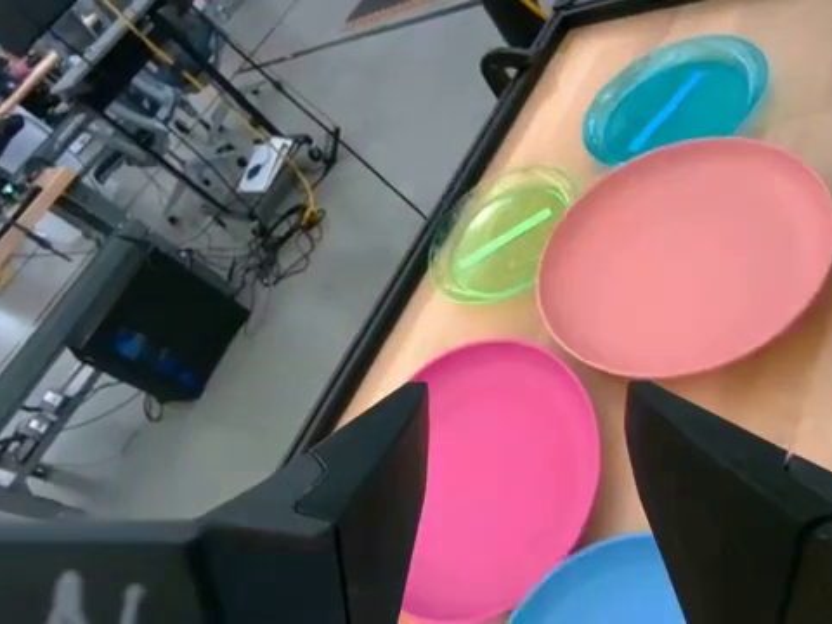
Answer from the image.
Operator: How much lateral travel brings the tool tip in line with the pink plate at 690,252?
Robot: About 14.3 centimetres right, I think.
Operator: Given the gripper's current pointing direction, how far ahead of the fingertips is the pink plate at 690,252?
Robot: Roughly 29.6 centimetres ahead of the tips.
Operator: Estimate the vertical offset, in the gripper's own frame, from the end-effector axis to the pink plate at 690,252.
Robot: The gripper should go 3.7 centimetres down.
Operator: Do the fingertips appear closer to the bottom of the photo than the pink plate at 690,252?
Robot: Yes.
